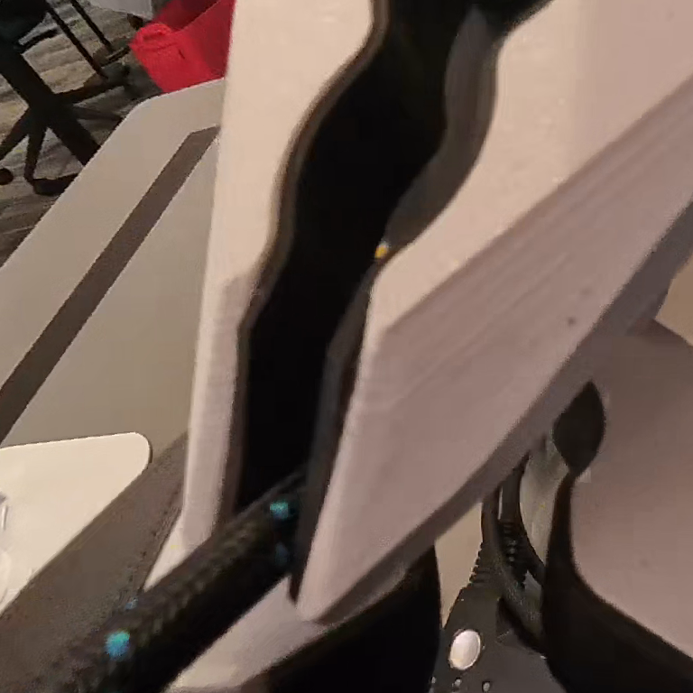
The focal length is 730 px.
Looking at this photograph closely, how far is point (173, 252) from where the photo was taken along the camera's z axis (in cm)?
67.2

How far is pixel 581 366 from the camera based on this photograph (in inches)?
2.34

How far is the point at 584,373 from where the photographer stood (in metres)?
0.06

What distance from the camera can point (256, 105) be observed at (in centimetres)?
7.4

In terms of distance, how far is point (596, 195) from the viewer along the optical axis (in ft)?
0.18

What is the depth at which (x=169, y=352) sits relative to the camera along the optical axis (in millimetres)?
571

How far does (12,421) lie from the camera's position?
0.60 m

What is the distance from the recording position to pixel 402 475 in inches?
2.33

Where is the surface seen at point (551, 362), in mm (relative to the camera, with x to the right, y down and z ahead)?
(17, 1, 57)

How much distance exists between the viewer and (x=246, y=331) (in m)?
0.07

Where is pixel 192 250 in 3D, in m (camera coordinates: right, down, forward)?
(-0.124, -0.083, 0.661)
